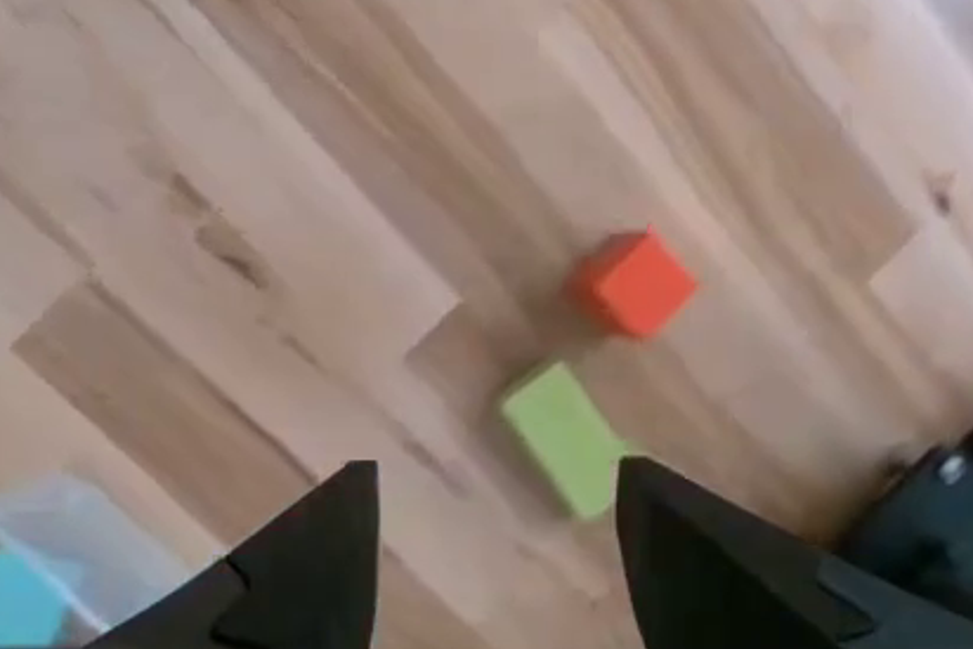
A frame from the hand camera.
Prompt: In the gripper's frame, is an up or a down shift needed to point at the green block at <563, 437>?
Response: Move the gripper down.

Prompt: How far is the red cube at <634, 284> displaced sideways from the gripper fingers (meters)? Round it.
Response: About 0.06 meters to the right, I think.

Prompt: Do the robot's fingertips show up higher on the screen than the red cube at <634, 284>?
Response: No.

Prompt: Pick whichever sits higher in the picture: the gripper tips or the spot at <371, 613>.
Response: In the picture, the gripper tips appear higher than the spot at <371, 613>.

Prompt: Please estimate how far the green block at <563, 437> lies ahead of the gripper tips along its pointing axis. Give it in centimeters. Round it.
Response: 17 centimeters more.

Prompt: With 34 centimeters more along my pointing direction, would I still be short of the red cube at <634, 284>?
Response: no

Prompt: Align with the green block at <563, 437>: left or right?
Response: Confirmed: right.

